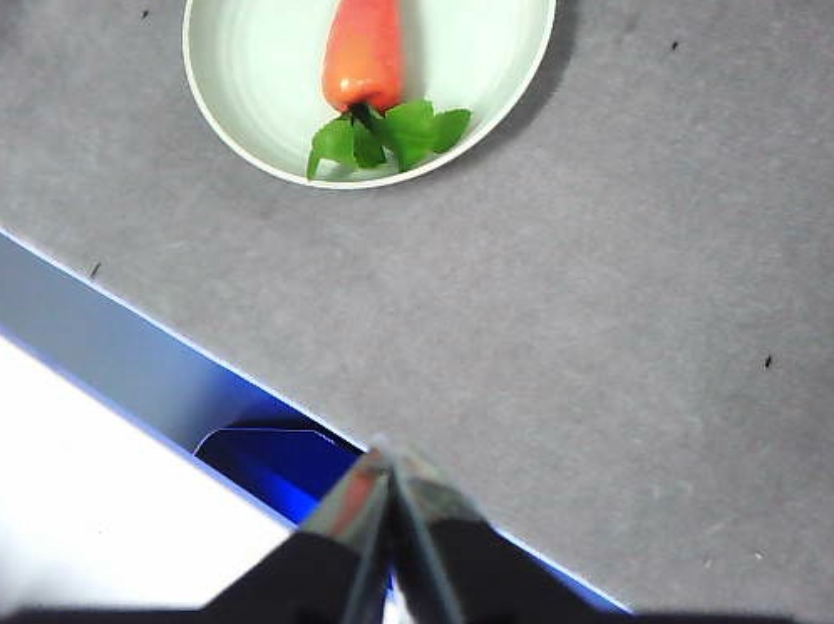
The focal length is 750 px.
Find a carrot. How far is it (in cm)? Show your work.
Location: (365, 20)
Edge pixels: (334, 15), (401, 15)
Apparent size = 401 − 334 = 67 px
Physical size ≈ 3.5 cm
Depth = focal length × physical size / apparent size = 750 × 3.5 / 67 = 39.2 cm
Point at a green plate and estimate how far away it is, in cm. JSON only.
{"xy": [262, 37], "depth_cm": 43.3}
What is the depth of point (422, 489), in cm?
11.1
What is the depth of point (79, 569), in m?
0.384
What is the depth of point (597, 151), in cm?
38.3
